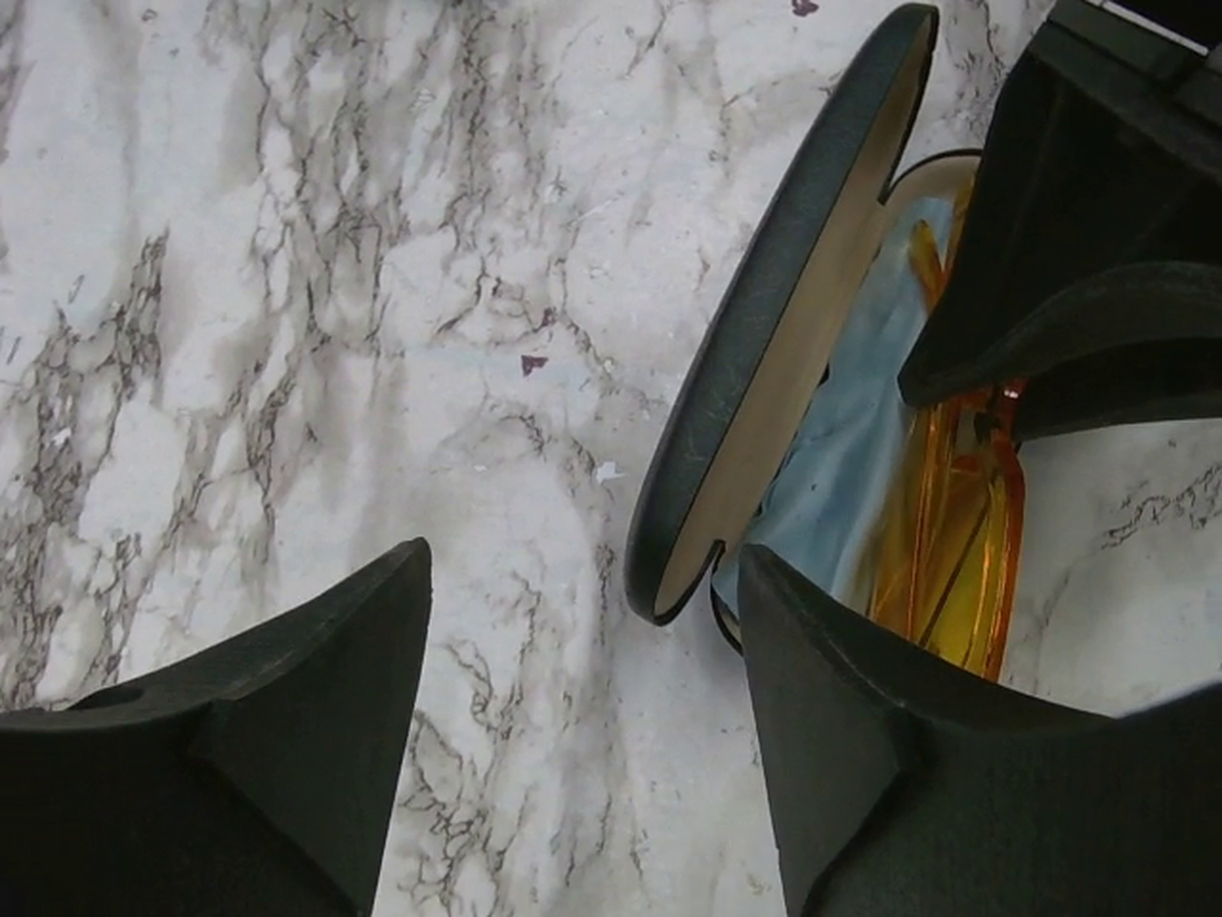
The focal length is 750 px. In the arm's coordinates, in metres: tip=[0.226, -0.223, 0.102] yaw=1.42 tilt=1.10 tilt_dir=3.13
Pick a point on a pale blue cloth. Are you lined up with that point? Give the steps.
Pale blue cloth: pixel (821, 507)
Where the gripper would land if lowered vertically: (666, 586)
Offset right in the image ~ 0.047 m
Offset up in the image ~ 0.019 m
Image right, in the arm's axes = (cos(yaw), sin(yaw)) = (cos(1.42), sin(1.42)) = (0.150, 0.989)
Image up, in the arm's axes = (-sin(yaw), cos(yaw)) = (-0.989, 0.150)
Move = offset right * image right + offset up * image up = 0.047 * (0.150, 0.989) + 0.019 * (-0.989, 0.150) = (-0.012, 0.049) m
New position = tip + move = (0.226, -0.223) + (-0.012, 0.049) = (0.214, -0.174) m
Length of the move = sqrt((-0.012)**2 + 0.049**2) = 0.050 m
Lined up (within 0.02 m)? 0.050 >= 0.02, so no
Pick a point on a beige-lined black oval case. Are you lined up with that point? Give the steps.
Beige-lined black oval case: pixel (757, 371)
Where the gripper would land if lowered vertically: (666, 586)
Offset right in the image ~ 0.035 m
Offset up in the image ~ 0.039 m
Image right, in the arm's axes = (cos(yaw), sin(yaw)) = (cos(1.42), sin(1.42)) = (0.150, 0.989)
Image up, in the arm's axes = (-sin(yaw), cos(yaw)) = (-0.989, 0.150)
Move = offset right * image right + offset up * image up = 0.035 * (0.150, 0.989) + 0.039 * (-0.989, 0.150) = (-0.033, 0.040) m
New position = tip + move = (0.226, -0.223) + (-0.033, 0.040) = (0.193, -0.183) m
Length of the move = sqrt((-0.033)**2 + 0.040**2) = 0.052 m
Lined up (within 0.02 m)? 0.052 >= 0.02, so no
